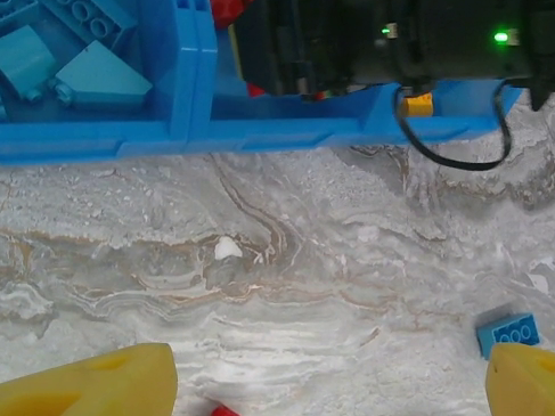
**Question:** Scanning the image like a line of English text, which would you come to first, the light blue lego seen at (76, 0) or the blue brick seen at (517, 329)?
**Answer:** the light blue lego

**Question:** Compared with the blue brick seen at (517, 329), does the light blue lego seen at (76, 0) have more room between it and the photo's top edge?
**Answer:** no

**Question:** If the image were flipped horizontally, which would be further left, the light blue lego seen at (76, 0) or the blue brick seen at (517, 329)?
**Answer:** the blue brick

